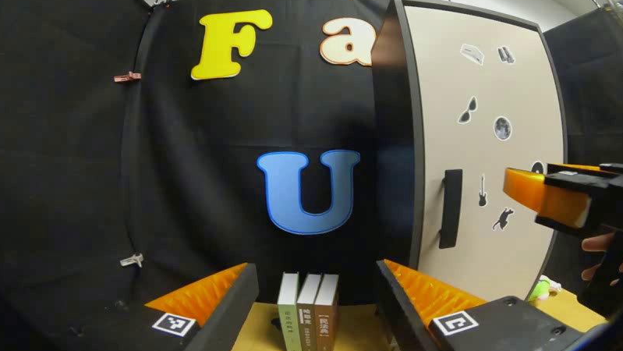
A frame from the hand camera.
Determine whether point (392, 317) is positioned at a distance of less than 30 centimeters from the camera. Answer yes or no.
Yes.
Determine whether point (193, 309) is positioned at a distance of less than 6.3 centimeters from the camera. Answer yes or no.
No.
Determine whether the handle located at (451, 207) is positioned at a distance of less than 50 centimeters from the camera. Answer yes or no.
Yes.
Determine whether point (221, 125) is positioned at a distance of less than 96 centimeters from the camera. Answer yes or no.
Yes.
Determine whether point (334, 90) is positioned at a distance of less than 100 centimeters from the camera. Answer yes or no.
Yes.
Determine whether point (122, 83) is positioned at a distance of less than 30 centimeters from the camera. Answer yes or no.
No.
